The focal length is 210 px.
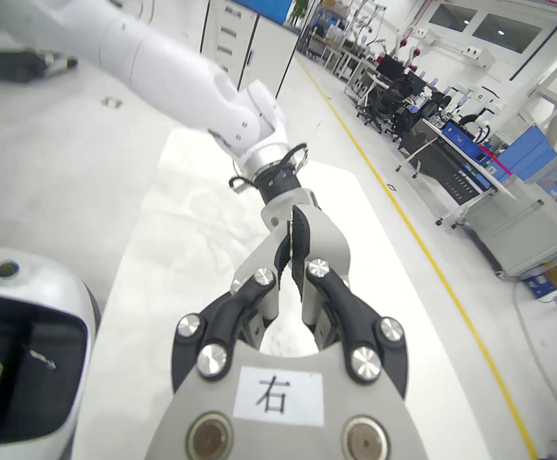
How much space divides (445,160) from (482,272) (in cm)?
156.7

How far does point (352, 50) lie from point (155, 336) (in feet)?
22.765

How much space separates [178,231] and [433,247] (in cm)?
259.3

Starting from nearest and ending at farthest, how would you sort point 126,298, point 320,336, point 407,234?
point 320,336, point 126,298, point 407,234

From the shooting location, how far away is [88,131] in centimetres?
133.8

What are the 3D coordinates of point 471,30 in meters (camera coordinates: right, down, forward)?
(4.622, -4.475, 4.317)

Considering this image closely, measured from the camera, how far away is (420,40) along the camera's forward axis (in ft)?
17.309

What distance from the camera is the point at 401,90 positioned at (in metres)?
4.074

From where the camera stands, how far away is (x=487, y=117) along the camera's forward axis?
120.00 inches

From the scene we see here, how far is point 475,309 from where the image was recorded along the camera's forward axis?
174.3 centimetres

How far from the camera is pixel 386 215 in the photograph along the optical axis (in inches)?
88.27

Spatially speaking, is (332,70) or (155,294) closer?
(155,294)

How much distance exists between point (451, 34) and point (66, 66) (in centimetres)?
768.3

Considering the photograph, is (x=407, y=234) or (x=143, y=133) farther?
(x=407, y=234)

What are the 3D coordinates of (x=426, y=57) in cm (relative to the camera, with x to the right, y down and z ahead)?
(398.0, -431.5, 519.0)

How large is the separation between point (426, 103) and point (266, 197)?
16.584 ft

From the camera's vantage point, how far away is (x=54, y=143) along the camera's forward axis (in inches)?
46.09

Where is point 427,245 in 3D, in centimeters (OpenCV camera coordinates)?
(159.1, 28.0, 214.8)

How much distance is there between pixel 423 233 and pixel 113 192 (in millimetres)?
2806

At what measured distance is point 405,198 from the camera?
2681 millimetres

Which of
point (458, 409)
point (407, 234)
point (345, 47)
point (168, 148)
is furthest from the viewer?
point (345, 47)

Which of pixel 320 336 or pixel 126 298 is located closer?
pixel 320 336

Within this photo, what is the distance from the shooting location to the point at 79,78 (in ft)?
5.482
